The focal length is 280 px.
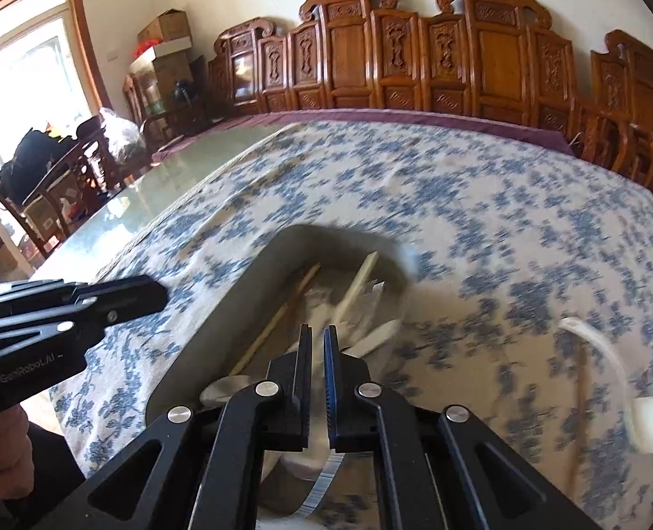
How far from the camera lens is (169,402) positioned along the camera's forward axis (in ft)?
0.497

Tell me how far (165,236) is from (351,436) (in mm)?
421

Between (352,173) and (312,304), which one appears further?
(352,173)

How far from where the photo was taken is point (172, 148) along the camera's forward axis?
1.267m

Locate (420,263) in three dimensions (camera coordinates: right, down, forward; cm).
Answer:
(9.2, -0.2, 26.3)

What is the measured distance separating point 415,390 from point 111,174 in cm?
164.0

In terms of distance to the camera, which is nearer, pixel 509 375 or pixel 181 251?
pixel 509 375

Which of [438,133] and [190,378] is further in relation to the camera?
[438,133]

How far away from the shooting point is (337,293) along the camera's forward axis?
9.77 inches

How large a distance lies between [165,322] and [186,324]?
29 mm

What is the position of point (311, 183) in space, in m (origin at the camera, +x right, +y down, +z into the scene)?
(-0.023, -0.124, 0.416)

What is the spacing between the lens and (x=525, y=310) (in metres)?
0.200

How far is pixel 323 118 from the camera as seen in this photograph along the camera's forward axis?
1.135 m

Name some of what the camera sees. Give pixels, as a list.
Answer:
- white ladle [649,423]

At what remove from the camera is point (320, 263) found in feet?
0.890

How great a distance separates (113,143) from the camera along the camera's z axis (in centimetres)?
132.9

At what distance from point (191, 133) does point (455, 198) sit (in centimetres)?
171.5

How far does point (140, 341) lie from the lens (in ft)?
0.773
